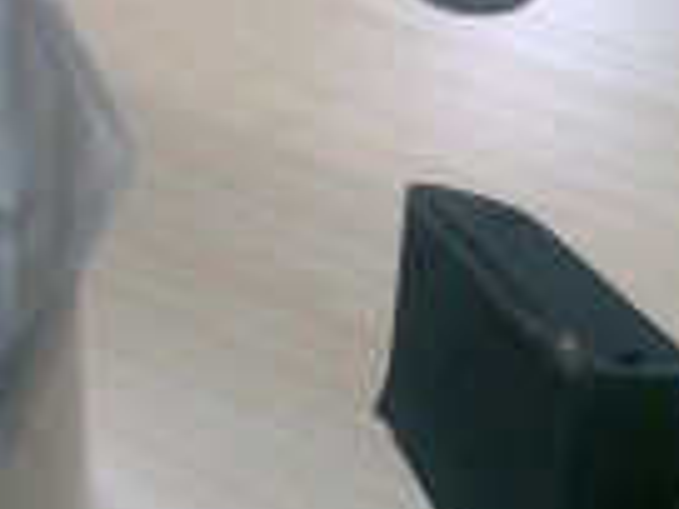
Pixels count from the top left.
Camera-to-surface at [601, 346] range (cm)? 8.0
How far are the surface at [601, 346] and the surface at [471, 456] from each other (cm)? 1.8
How far does the camera sit from the surface at [92, 301] (cm)? 31.7
How much farther than the surface at [471, 456] is the surface at [561, 132] from the camera (cm)? 28.2
Does the surface at [147, 12] appear deeper in the image than the surface at [112, 361]? (Y/N) Y.
Estimate the real-world distance between the surface at [147, 12] and the surface at [112, 361]. I need it in cm. 14.9
In this picture, how far from the camera is the surface at [371, 291] (cm)? 33.0
